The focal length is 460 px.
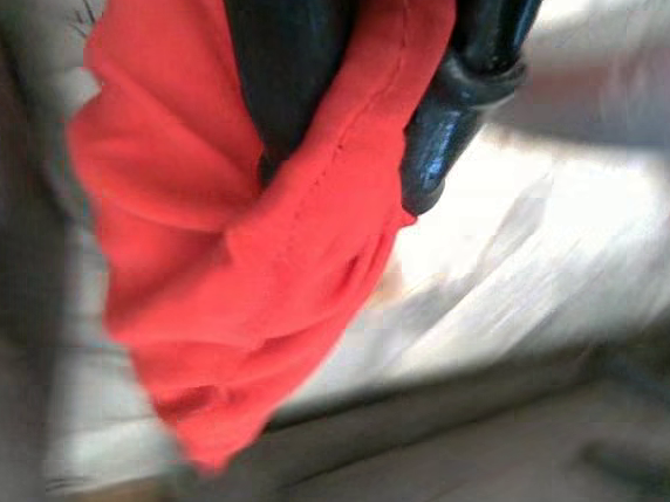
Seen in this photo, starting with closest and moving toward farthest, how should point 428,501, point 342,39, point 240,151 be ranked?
1. point 342,39
2. point 240,151
3. point 428,501

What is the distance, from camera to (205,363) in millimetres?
120

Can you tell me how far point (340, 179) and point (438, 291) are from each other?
3.373ft

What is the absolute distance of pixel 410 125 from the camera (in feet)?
0.217

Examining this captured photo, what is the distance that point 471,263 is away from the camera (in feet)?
3.426

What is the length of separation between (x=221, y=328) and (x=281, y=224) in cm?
3.8

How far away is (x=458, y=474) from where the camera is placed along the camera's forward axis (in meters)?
0.887

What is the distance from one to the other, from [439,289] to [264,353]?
0.977 m

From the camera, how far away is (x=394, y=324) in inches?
41.80

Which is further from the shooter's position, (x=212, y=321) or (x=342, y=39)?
(x=212, y=321)

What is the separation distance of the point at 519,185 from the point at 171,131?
97.2 cm

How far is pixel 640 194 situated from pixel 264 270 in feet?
4.214

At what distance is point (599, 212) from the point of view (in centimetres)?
109.6

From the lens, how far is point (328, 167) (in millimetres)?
61

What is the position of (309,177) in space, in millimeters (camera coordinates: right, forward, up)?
(-3, 61, 10)

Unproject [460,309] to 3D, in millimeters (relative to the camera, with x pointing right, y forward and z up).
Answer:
(301, 1115, -140)

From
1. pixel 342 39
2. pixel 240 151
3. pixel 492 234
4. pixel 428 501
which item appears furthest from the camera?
pixel 492 234

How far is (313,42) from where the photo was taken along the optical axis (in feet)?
0.180

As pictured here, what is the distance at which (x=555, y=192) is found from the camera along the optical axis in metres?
1.016

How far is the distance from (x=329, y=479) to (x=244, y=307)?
0.900 meters

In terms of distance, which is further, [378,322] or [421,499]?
[378,322]

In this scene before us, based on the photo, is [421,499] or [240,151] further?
[421,499]

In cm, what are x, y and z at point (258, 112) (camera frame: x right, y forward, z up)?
(-1.0, 6.2, 1.9)
